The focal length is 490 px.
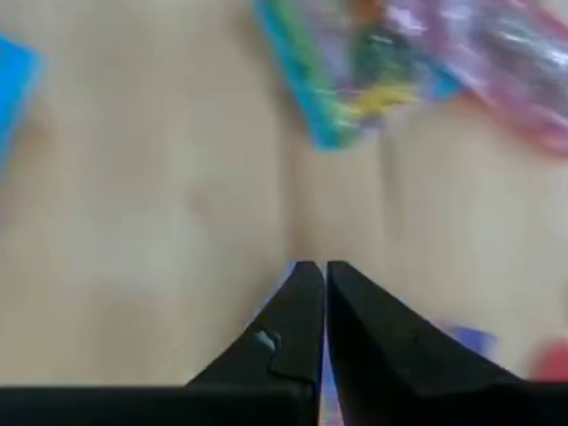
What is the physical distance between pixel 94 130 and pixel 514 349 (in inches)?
7.60

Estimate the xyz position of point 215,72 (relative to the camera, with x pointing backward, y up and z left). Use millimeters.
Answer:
(-199, 58, 28)

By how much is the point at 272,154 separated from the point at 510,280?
0.377 feet

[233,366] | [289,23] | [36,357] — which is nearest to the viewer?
[233,366]

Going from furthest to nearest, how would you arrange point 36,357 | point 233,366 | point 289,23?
point 289,23 → point 36,357 → point 233,366

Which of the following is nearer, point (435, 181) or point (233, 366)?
point (233, 366)

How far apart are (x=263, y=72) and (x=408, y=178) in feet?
0.248

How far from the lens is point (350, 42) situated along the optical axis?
20.4 cm

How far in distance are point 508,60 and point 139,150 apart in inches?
6.45

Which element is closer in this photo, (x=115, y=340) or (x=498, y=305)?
(x=115, y=340)

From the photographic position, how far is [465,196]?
209 millimetres

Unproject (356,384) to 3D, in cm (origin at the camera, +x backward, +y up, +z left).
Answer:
(-8.1, -2.9, -1.2)

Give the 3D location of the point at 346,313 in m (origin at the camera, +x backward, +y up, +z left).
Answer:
(-0.085, -0.017, -0.011)

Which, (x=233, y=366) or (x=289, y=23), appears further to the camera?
(x=289, y=23)

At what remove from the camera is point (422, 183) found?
207 mm

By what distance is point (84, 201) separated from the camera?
185mm

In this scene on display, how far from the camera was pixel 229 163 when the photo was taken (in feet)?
0.641

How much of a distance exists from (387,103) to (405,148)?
0.021m

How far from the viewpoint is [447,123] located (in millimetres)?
212

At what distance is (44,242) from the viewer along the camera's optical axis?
0.181m

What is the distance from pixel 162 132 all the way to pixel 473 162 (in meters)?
0.133

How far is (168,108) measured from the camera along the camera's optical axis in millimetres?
194

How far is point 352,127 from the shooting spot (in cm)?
20.3
